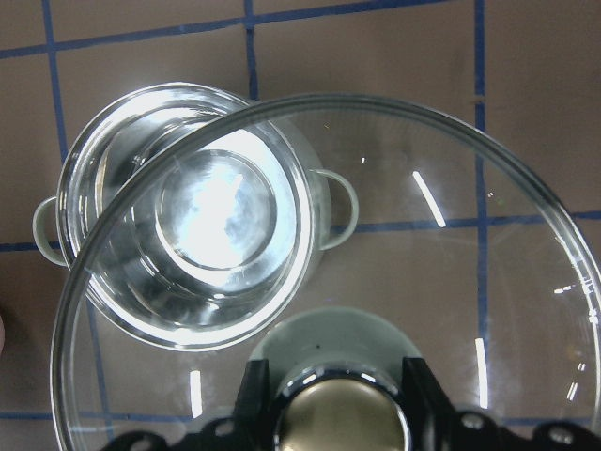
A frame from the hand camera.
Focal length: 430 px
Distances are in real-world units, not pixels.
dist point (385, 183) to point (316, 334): 34.7 cm
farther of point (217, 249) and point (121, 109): Point (217, 249)
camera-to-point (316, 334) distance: 15.1 cm
